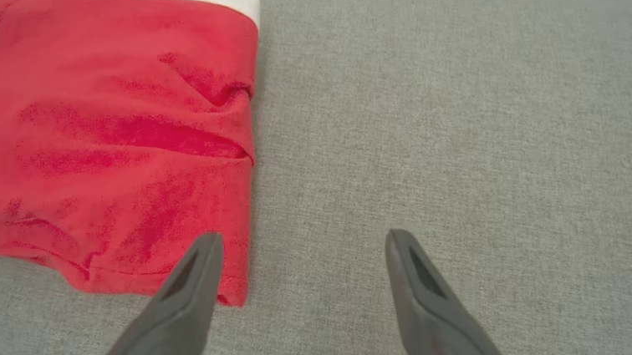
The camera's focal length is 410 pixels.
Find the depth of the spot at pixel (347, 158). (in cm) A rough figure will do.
The camera is 24 cm from the spot at pixel (347, 158).
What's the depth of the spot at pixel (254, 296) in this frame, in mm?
It's 199 mm away.
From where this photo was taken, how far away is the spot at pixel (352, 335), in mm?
Its depth is about 189 mm.
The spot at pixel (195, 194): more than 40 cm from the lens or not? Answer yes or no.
no
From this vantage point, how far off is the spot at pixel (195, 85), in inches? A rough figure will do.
Approximately 8 in.
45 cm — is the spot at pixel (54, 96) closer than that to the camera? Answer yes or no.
yes
